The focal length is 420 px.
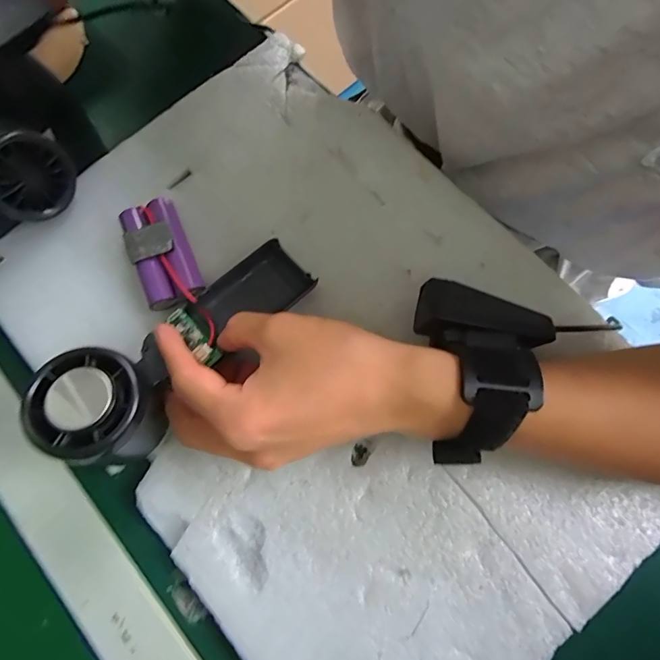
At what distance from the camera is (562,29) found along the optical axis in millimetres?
174

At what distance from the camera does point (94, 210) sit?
28.3 cm

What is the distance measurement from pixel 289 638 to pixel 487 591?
10.8 cm

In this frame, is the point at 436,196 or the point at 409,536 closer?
the point at 409,536

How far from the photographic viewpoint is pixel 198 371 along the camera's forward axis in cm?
20.0

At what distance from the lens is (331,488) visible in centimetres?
23.9

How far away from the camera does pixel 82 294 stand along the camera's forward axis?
0.893ft

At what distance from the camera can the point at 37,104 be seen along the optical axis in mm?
316

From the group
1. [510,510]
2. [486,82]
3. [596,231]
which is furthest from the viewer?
[596,231]

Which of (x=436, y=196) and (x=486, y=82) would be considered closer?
(x=486, y=82)

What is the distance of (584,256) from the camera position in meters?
0.307

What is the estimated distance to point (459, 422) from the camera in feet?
0.636

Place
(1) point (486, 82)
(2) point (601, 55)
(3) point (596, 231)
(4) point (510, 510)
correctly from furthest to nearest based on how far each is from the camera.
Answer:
(3) point (596, 231)
(4) point (510, 510)
(1) point (486, 82)
(2) point (601, 55)

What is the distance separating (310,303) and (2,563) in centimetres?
58.4

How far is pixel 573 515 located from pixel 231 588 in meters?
0.191

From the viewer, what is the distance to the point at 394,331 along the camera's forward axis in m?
0.258

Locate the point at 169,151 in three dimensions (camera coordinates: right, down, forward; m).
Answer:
(-0.114, -0.126, 0.297)

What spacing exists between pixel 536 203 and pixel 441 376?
0.160m

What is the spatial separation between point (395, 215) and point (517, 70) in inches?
4.03

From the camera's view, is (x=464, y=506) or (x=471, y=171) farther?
(x=471, y=171)

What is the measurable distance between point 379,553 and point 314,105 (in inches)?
11.55

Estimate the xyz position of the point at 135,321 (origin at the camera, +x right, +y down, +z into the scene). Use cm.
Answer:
(-12.4, -0.5, 26.9)

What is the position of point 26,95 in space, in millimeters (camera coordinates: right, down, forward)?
(-223, -173, 309)
